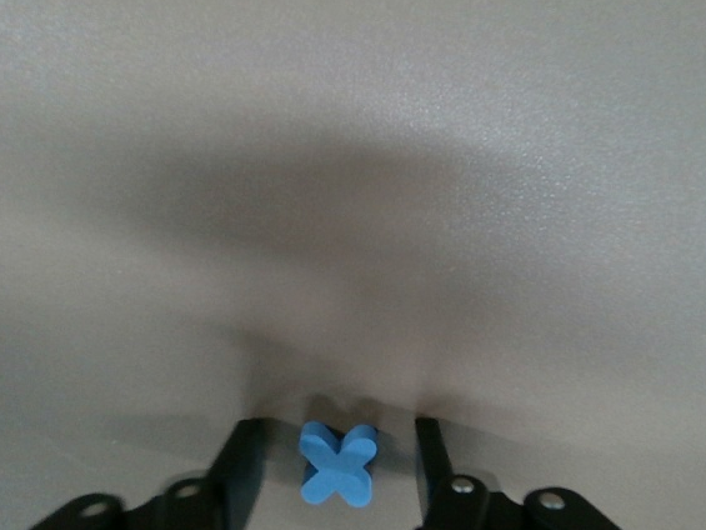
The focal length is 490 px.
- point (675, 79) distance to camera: 13 centimeters.
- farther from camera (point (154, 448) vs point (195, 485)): Point (154, 448).
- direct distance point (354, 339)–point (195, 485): 6 centimeters.
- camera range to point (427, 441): 14 centimeters.
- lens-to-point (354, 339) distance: 15 centimeters.
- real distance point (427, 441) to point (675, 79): 12 centimeters.
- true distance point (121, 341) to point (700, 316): 18 centimeters.
